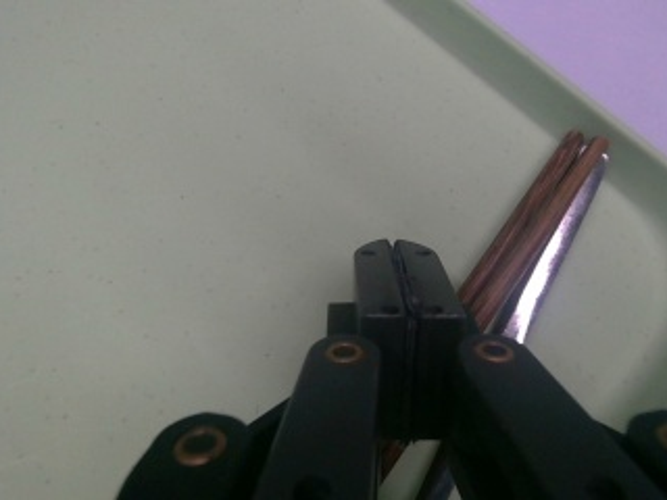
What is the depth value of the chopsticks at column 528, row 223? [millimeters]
120 mm
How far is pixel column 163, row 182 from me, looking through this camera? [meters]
0.122 m
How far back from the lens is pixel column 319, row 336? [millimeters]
109 mm
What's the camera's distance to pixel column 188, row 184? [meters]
0.122 m
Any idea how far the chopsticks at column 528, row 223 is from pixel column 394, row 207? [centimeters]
3.6 cm
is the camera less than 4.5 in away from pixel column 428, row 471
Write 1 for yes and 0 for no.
1
